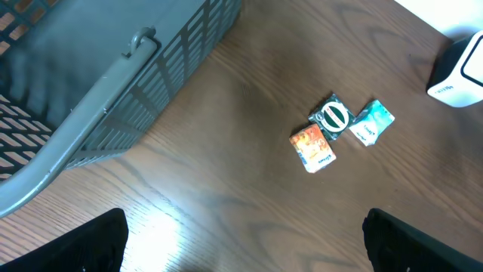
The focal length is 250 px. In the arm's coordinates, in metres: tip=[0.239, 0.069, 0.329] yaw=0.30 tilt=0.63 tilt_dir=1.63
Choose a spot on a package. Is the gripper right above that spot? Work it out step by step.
Package: pixel (309, 142)
Going straight down, the gripper lands at: (209, 184)
Error right in the picture ≈ 0.170 m
Error up in the picture ≈ 0.074 m
Picture right, in the arm's axes = (cos(yaw), sin(yaw)) = (cos(0.30), sin(0.30)) = (0.955, 0.296)
Picture up, in the arm's axes = (-sin(yaw), cos(yaw)) = (-0.296, 0.955)
Move = error right × picture right + error up × picture up = 0.170 × (0.955, 0.296) + 0.074 × (-0.296, 0.955) = (0.140, 0.121) m
New position = tip + move = (0.239, 0.069) + (0.140, 0.121) = (0.379, 0.190) m
Length of the move = √(0.140² + 0.121²) = 0.185 m
Lined up (within 0.02 m)? 0.185 ≥ 0.02, so no
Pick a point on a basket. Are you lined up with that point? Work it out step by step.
Basket: pixel (47, 144)
Going straight down, the gripper lands at: (209, 184)
Error right in the picture ≈ -0.119 m
Error up in the picture ≈ 0.036 m
Picture right, in the arm's axes = (cos(yaw), sin(yaw)) = (cos(0.30), sin(0.30)) = (0.955, 0.296)
Picture up, in the arm's axes = (-sin(yaw), cos(yaw)) = (-0.296, 0.955)
Move = error right × picture right + error up × picture up = -0.119 × (0.955, 0.296) + 0.036 × (-0.296, 0.955) = (-0.124, -0.001) m
New position = tip + move = (0.239, 0.069) + (-0.124, -0.001) = (0.115, 0.068) m
Length of the move = √((-0.124)² + (-0.001)²) = 0.124 m
Lined up (within 0.02 m)? 0.124 ≥ 0.02, so no
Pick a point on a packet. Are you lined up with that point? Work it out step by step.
Packet: pixel (374, 119)
Going straight down, the gripper lands at: (209, 184)
Error right in the picture ≈ 0.298 m
Error up in the picture ≈ 0.119 m
Picture right, in the arm's axes = (cos(yaw), sin(yaw)) = (cos(0.30), sin(0.30)) = (0.955, 0.296)
Picture up, in the arm's axes = (-sin(yaw), cos(yaw)) = (-0.296, 0.955)
Move = error right × picture right + error up × picture up = 0.298 × (0.955, 0.296) + 0.119 × (-0.296, 0.955) = (0.249, 0.202) m
New position = tip + move = (0.239, 0.069) + (0.249, 0.202) = (0.488, 0.271) m
Length of the move = √(0.249² + 0.202²) = 0.321 m
Lined up (within 0.02 m)? 0.321 ≥ 0.02, so no
